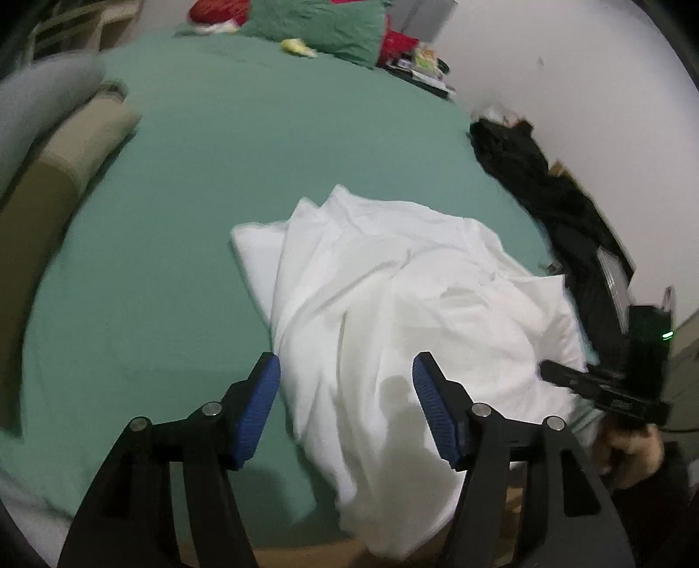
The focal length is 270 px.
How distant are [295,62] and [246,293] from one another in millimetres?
711

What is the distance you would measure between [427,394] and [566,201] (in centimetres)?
63.3

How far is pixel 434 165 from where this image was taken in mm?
404

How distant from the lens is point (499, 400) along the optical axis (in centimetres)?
16.0

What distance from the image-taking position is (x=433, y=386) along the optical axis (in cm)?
9.0

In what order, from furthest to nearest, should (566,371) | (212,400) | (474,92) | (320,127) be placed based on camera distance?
(474,92)
(320,127)
(566,371)
(212,400)

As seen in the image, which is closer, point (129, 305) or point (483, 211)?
point (129, 305)

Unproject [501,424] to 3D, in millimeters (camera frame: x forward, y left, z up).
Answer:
(64, -47, -42)

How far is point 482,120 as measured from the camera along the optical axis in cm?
62.3

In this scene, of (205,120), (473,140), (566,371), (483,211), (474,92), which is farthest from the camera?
(474,92)

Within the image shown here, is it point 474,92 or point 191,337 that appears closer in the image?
point 191,337

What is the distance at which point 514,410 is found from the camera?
16.5cm

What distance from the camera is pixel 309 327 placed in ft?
0.499

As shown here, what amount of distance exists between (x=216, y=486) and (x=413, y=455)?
0.111 m

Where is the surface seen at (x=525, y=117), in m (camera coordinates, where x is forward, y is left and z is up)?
(1.717, -1.686, 1.578)

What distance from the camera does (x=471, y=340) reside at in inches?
7.09

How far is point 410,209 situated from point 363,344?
0.172 meters

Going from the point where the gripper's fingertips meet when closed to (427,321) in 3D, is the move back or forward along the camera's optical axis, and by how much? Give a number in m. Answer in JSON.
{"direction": "forward", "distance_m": 0.047}

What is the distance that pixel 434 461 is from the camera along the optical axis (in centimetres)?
11.7

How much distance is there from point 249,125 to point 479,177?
0.462 metres

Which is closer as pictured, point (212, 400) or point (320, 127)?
point (212, 400)

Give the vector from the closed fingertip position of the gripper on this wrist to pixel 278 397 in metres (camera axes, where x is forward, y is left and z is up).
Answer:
(0.006, 0.037, -0.026)

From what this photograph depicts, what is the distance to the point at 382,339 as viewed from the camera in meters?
0.158

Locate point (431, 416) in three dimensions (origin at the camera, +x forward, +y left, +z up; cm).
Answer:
(8.7, -3.1, -4.8)

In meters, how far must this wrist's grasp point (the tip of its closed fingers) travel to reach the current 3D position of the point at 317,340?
0.026

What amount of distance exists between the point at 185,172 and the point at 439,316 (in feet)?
0.801

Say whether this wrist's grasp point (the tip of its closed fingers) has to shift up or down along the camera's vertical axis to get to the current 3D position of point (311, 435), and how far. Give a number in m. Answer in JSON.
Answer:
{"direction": "down", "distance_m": 0.042}
